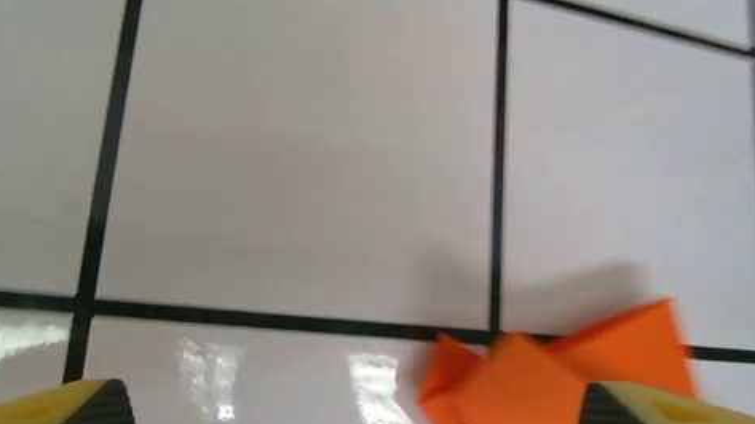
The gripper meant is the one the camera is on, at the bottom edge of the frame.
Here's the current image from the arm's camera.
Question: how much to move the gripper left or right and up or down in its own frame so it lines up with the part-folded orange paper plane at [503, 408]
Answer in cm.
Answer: You'd move 3.5 cm to the right and 4.1 cm down.

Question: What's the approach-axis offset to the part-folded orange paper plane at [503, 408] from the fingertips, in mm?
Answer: 39 mm along the approach axis.

